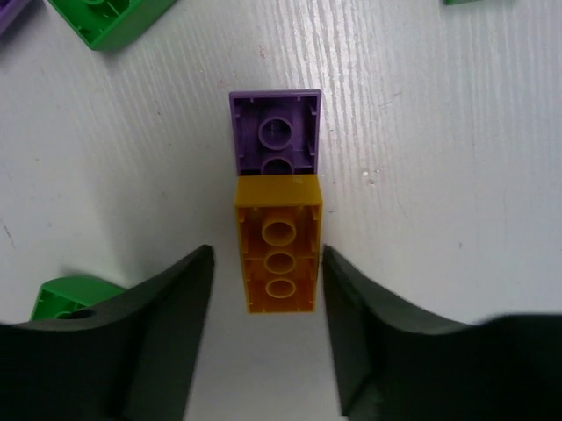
If something struck the green lego at pixel (108, 24) on its right as seen in the photo, would the green lego at pixel (108, 24) move toward the middle or the edge of the frame?

The edge.

Dragging the mouse pointer from the purple lego at pixel (276, 123) to the green lego at pixel (108, 24) in this image, which way would it move, left or right?

Left.

If a scanner read this picture from top to bottom, which of the green lego at pixel (108, 24) or the purple lego at pixel (276, 123) would get scanned last?

The purple lego.

In pixel coordinates where y counts downward from the top row, which of the orange-yellow lego at pixel (277, 208) or the purple lego at pixel (276, 123) has the larger y value?

The orange-yellow lego.

Viewed upside down, would the orange-yellow lego at pixel (277, 208) look higher in the photo than the green lego at pixel (108, 24)?

Yes.

